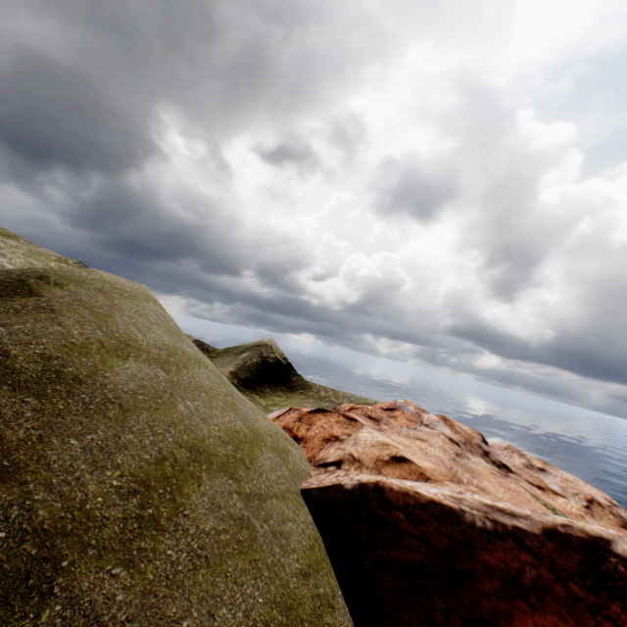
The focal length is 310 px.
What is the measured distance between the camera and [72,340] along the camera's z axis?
7.62 m

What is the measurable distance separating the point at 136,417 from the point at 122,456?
3.12 feet

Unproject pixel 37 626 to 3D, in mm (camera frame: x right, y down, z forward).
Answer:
(-3560, 4041, 4047)

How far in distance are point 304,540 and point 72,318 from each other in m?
8.43

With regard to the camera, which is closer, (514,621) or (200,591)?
(200,591)

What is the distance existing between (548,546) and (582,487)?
2931cm

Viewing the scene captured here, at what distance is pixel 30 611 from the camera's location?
4.10 meters

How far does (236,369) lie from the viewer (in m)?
28.0

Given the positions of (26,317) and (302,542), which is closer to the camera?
(26,317)

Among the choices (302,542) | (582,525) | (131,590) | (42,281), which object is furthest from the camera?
(582,525)

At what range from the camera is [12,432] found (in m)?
5.41

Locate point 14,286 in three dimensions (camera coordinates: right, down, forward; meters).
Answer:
(-8.10, -0.73, 8.48)

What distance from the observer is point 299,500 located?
9578 millimetres

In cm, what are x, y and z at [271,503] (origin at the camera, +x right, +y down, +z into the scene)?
(-111, 504, 834)

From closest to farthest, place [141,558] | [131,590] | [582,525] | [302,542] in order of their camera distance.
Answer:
1. [131,590]
2. [141,558]
3. [302,542]
4. [582,525]

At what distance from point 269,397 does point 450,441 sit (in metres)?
14.5

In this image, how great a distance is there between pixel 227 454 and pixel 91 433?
3318mm

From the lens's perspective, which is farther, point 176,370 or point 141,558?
point 176,370

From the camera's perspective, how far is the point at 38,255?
3759 centimetres

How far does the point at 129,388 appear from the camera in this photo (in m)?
7.54

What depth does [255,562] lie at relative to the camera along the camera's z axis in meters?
6.67

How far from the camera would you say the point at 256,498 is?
26.2ft

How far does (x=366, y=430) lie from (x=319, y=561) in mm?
6776
